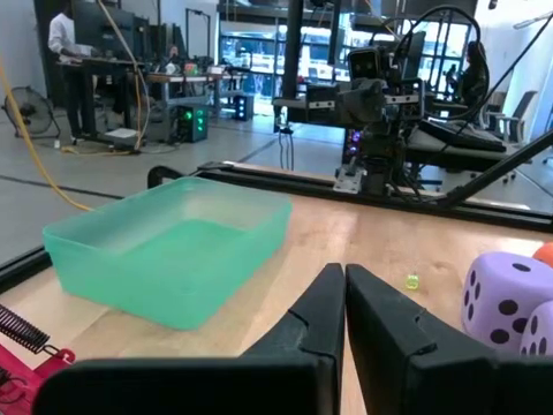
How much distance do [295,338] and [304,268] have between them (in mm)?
422

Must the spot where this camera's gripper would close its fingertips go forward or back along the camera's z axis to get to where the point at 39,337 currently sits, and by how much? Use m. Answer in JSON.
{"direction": "forward", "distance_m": 0.086}

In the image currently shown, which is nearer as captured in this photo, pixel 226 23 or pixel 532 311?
pixel 532 311

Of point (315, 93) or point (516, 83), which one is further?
point (516, 83)

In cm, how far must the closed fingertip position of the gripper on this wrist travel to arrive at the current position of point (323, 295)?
2.7

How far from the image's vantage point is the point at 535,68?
4.340 m

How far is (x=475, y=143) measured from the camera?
1052mm

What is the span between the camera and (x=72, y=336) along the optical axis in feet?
1.131

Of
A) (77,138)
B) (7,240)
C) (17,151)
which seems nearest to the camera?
(7,240)

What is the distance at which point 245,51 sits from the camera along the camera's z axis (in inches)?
193.43

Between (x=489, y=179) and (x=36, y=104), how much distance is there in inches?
202.29

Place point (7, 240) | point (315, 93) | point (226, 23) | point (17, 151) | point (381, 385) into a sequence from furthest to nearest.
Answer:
point (226, 23), point (17, 151), point (7, 240), point (315, 93), point (381, 385)

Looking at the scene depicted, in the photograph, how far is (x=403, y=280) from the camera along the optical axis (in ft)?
1.526

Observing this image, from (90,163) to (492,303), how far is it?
3935 mm

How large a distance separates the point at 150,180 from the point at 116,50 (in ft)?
12.273

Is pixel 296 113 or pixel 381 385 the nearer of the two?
pixel 381 385

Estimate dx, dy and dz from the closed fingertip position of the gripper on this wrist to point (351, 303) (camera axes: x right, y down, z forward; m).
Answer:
(-0.001, 0.004, -0.016)

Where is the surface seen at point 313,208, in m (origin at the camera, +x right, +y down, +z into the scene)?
(0.070, 0.001, 0.686)

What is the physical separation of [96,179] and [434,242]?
3.267 m

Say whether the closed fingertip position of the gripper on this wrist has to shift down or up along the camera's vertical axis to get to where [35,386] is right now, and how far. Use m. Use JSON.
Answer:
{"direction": "down", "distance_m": 0.062}

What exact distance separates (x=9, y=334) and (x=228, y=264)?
212 millimetres

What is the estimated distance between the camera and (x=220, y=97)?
16.833 feet

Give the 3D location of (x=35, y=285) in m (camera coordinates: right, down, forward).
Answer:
(-0.254, 0.083, 0.415)

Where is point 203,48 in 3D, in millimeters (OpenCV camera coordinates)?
(-925, -2030, 4886)

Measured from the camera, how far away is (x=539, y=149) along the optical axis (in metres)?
0.623

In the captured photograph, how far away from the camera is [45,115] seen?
179.52 inches

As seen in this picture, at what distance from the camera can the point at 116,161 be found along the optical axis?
3765mm
